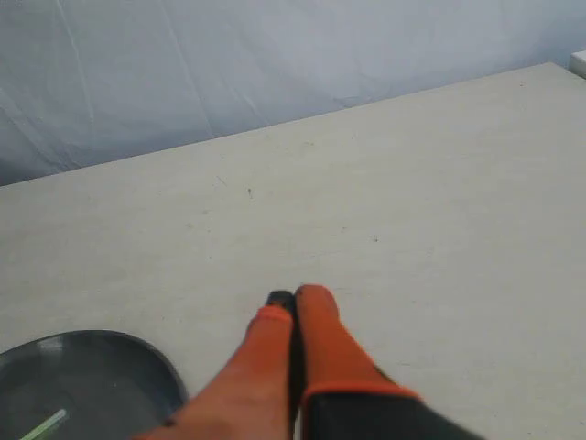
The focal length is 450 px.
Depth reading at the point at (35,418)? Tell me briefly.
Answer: 33.3 cm or so.
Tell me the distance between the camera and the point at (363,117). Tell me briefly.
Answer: Maybe 65.4 cm.
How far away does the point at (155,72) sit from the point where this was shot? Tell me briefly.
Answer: Roughly 67.5 cm from the viewpoint.
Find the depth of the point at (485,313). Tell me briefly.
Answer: Somewhere near 34.1 cm.
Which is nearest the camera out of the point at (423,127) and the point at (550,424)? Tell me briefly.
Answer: The point at (550,424).
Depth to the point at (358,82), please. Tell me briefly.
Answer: Somewhere near 69.9 cm.
